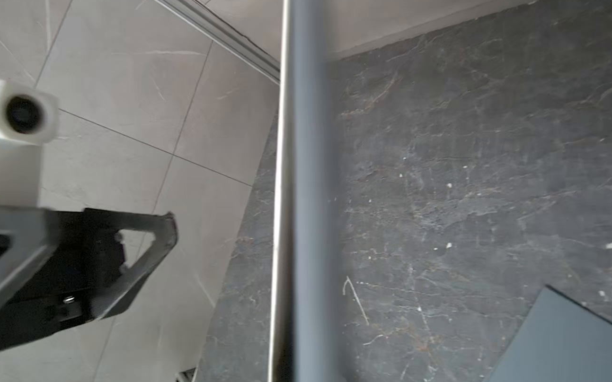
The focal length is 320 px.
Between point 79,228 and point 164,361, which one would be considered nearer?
point 79,228

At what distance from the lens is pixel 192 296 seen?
0.75m

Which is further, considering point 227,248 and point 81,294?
point 227,248

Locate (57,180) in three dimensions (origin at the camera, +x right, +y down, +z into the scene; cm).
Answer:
(-44.5, -1.9, 57.1)

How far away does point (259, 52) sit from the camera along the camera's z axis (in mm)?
766

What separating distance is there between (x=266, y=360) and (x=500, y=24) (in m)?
0.58

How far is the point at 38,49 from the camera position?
0.54 metres

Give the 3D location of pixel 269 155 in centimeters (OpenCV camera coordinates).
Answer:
(-8.5, -7.7, 72.8)

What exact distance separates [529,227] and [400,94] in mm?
257

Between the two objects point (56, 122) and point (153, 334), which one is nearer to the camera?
point (56, 122)

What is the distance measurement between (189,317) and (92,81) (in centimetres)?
50.8

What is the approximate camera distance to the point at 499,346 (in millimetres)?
313

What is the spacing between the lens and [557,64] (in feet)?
1.12

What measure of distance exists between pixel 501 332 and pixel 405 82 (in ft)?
1.11

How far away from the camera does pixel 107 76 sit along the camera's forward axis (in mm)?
601

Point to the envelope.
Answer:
(308, 190)

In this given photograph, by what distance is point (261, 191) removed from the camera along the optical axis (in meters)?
0.71

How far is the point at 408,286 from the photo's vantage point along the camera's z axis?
0.40 meters
